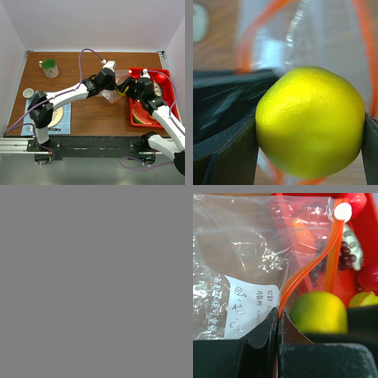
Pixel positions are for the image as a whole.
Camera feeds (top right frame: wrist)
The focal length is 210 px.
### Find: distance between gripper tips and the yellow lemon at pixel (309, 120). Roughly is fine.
36 mm.

